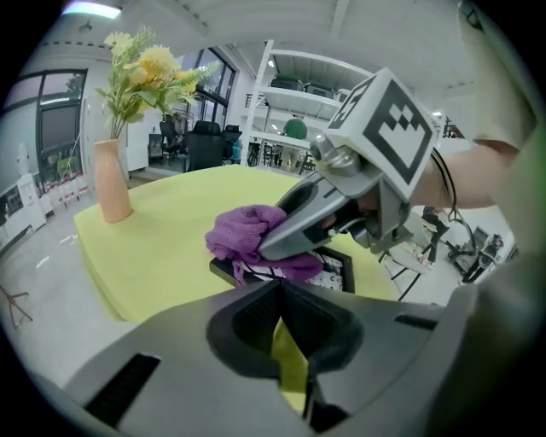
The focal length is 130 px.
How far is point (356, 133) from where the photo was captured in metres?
0.088

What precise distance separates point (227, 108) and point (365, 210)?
699.2cm

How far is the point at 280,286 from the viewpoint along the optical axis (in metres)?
0.085

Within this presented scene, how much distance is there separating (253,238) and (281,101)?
155.5 cm

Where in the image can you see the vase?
(111, 183)

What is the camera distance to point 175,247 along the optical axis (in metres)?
0.143

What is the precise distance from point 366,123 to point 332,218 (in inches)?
3.63

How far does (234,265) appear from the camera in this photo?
136mm

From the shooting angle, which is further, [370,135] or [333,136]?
[333,136]

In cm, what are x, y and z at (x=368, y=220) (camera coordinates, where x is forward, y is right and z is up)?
(12.3, 10.2, -0.3)

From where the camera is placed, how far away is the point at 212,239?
0.137 metres

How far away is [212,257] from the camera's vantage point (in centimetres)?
14.8

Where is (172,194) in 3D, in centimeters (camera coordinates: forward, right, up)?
(26.4, -25.0, 5.8)

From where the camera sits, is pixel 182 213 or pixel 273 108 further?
pixel 273 108

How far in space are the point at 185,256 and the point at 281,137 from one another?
4.000 feet

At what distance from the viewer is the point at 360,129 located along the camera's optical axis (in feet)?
0.281

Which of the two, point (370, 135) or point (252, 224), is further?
point (252, 224)

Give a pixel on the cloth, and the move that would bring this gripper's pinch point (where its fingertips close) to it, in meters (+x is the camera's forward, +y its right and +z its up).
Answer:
(242, 235), offset (0.021, -0.042, 0.034)

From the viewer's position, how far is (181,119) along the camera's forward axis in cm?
283.9
